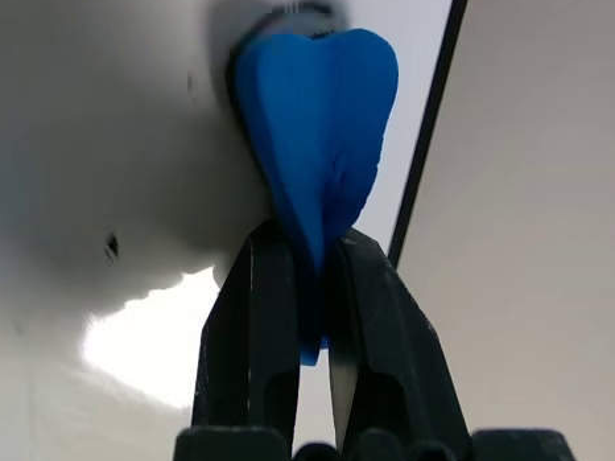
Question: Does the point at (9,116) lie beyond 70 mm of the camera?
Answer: Yes.

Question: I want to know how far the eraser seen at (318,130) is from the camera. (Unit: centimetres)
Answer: Approximately 10.9 cm.

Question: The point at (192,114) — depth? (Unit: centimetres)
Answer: Approximately 11.3 cm.

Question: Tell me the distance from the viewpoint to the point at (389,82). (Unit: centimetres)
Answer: Approximately 11.4 cm.

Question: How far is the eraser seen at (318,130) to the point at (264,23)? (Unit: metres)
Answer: Approximately 0.030 m.

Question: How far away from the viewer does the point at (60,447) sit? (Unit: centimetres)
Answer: Approximately 12.5 cm.

